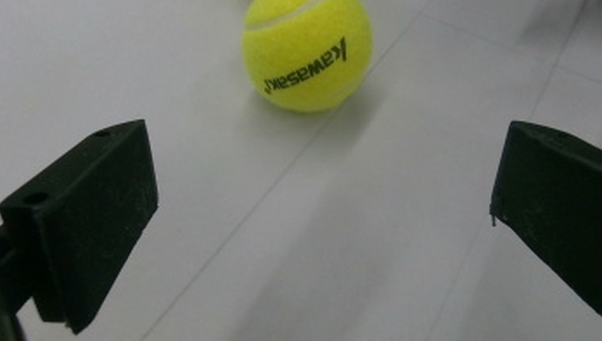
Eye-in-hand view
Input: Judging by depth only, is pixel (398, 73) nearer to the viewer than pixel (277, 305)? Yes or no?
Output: no
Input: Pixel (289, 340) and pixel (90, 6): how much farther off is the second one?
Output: 124 millimetres
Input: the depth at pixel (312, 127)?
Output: 207 millimetres
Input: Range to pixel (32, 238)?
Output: 60 millimetres
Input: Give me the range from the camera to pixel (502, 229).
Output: 174 millimetres
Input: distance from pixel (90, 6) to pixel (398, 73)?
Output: 224 millimetres
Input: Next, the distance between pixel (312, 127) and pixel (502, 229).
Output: 107 millimetres
